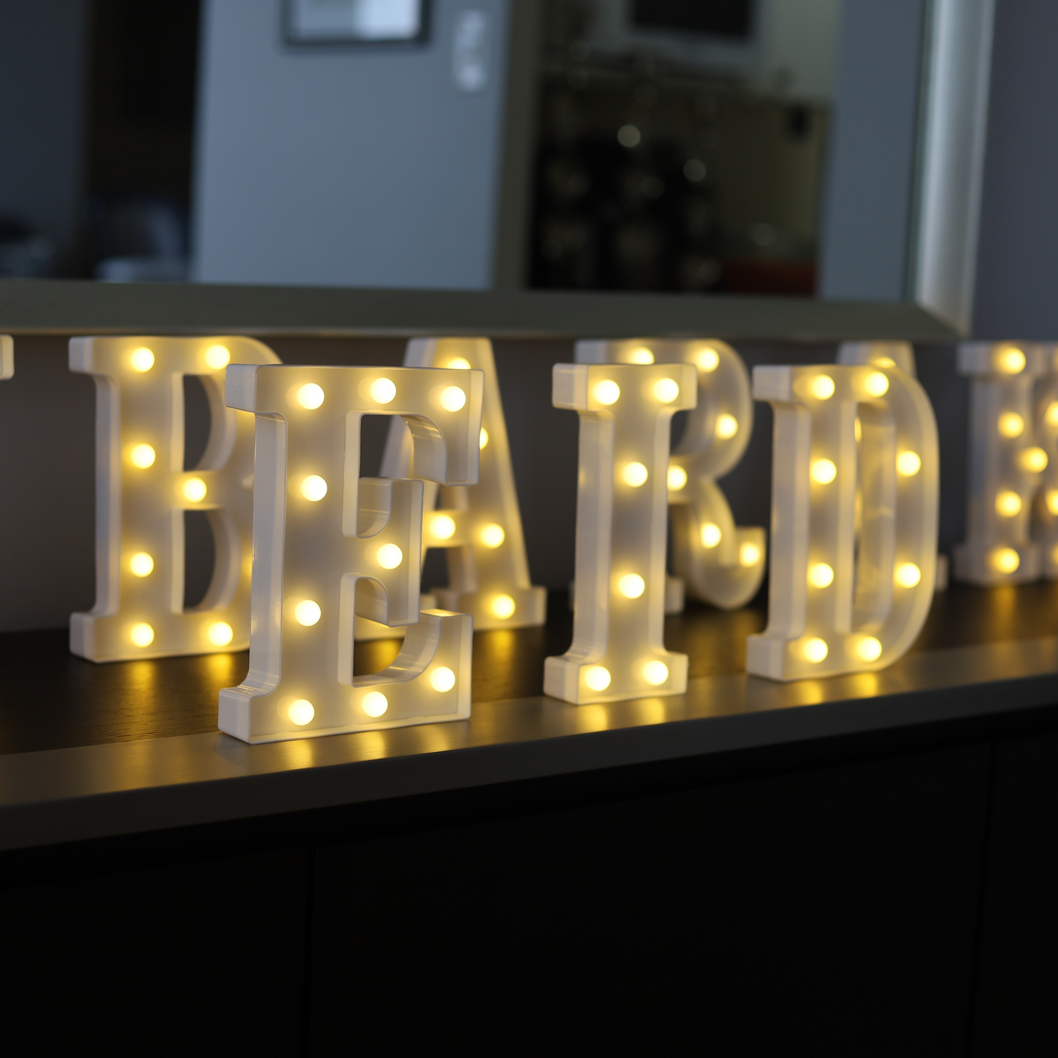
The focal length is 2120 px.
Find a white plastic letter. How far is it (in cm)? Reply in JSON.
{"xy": [348, 551], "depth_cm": 129.1}
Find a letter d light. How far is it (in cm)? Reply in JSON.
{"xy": [822, 518], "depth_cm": 146.9}
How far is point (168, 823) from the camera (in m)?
1.18
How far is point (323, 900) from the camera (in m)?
1.23
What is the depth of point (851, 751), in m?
1.41
